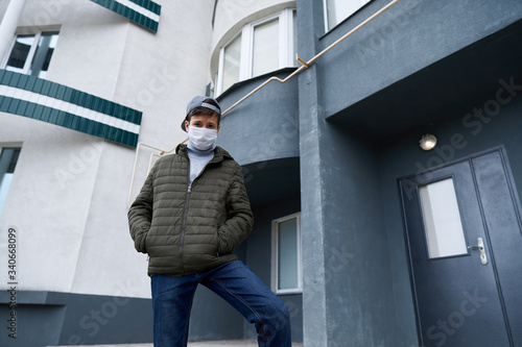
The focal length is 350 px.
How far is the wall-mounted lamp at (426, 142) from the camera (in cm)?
429.3
